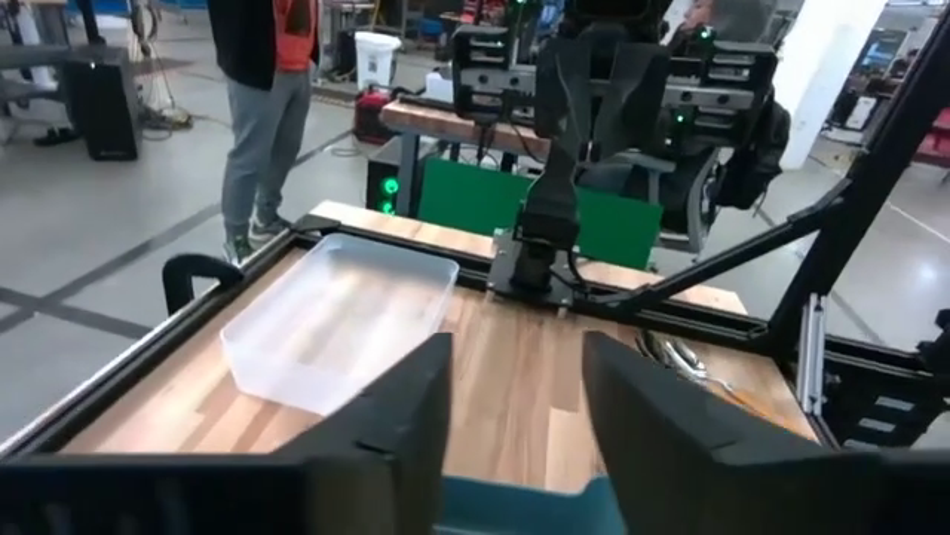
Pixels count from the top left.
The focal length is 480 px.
The distance separating the teal bin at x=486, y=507 from the fingertips is 33cm.
